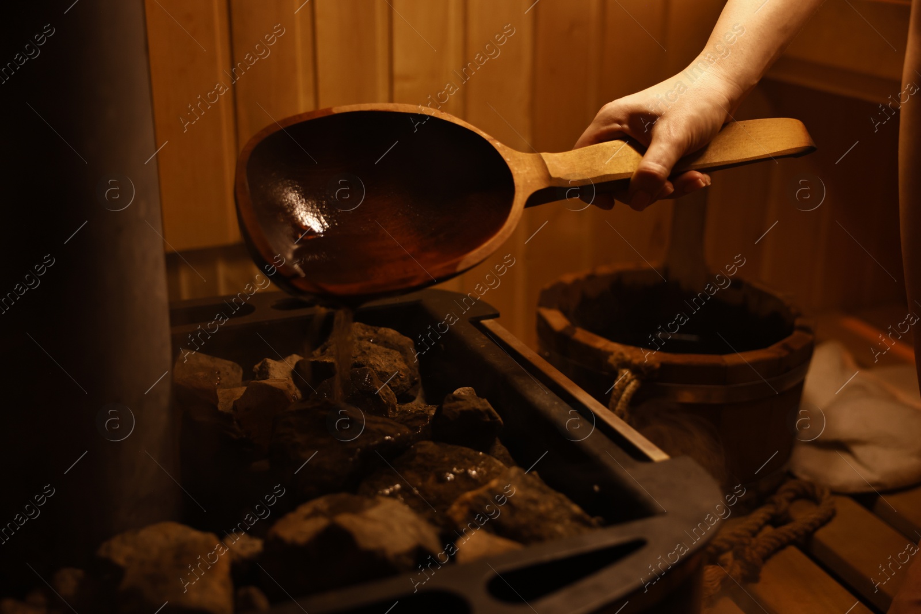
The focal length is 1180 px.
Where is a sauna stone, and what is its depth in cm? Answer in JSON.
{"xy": [345, 542], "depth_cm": 65.7}
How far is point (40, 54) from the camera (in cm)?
67.7
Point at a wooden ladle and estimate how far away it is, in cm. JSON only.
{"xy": [425, 191], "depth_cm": 84.6}
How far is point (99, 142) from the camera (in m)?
0.69
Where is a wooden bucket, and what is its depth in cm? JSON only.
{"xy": [686, 356], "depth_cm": 101.5}
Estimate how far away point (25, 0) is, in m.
0.67
